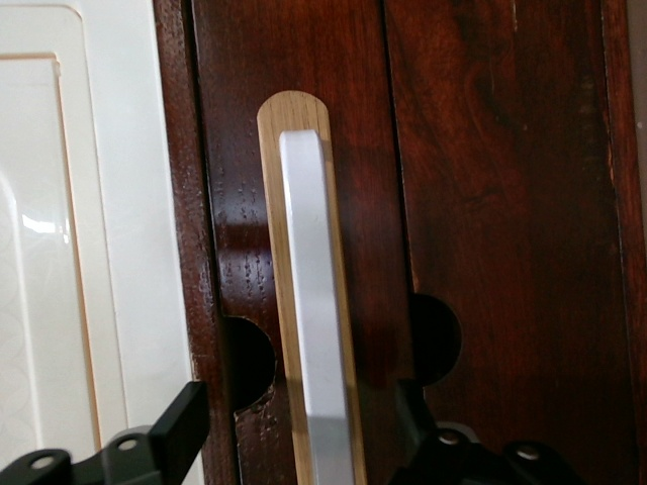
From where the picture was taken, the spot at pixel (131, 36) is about 0.16m away.
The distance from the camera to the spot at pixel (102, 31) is 0.16m.
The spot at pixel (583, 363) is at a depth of 0.18m.
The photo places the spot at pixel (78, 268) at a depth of 0.16m.
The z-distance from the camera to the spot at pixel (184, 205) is 0.16m.
